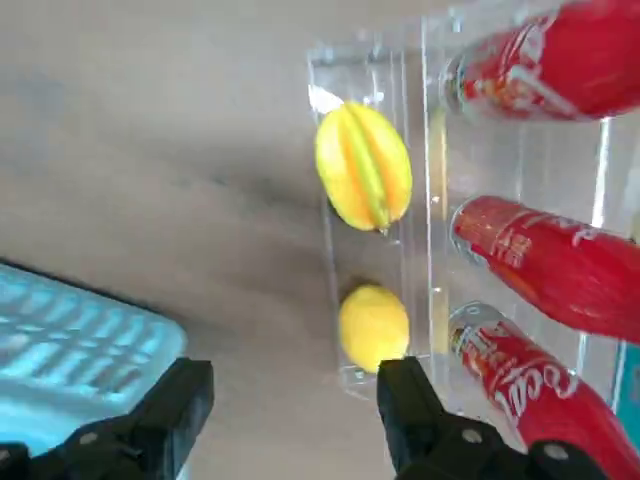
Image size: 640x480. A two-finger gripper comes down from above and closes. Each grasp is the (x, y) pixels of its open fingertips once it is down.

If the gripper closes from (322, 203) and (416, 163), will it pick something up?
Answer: Yes

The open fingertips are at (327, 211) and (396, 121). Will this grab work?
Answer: Yes

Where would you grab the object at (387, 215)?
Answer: [[314, 194], [413, 142]]

